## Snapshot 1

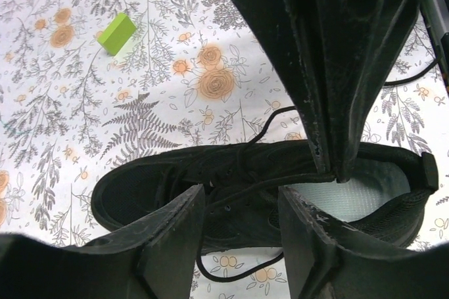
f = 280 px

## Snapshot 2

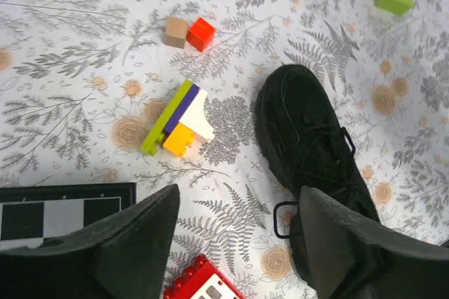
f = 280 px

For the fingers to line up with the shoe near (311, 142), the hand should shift 3.0 inches to the right.
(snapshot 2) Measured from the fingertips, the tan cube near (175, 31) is 10.3 inches away.
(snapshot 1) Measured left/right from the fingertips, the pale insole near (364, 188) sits 3.7 inches to the right.
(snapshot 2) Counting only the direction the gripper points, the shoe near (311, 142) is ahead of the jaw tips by 5.0 inches.
